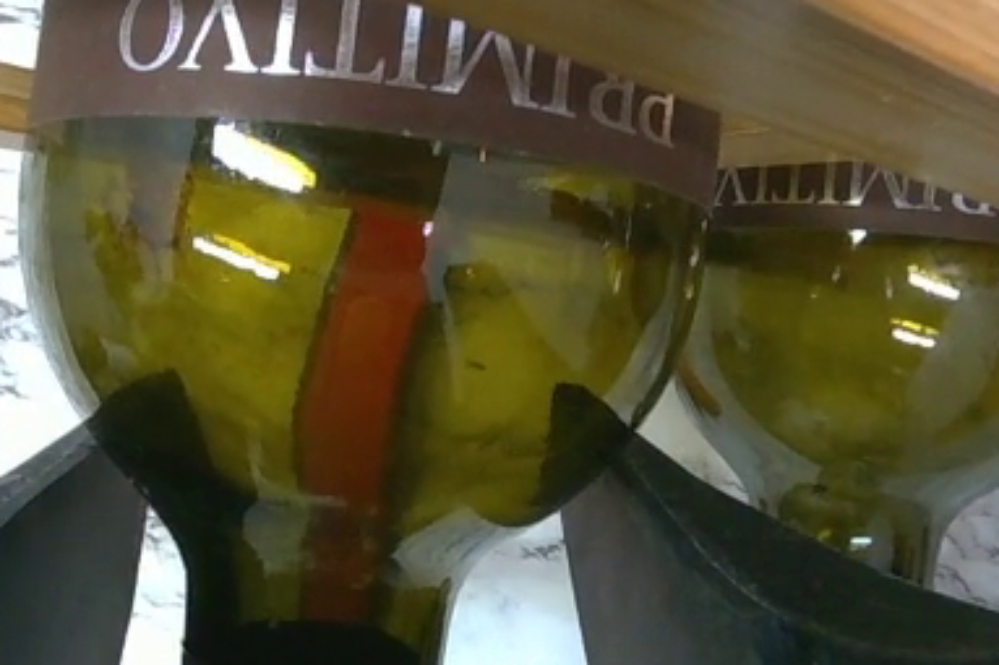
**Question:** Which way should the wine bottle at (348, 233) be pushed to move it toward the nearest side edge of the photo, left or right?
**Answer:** Left.

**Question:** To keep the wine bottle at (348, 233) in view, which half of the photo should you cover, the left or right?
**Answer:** Right.

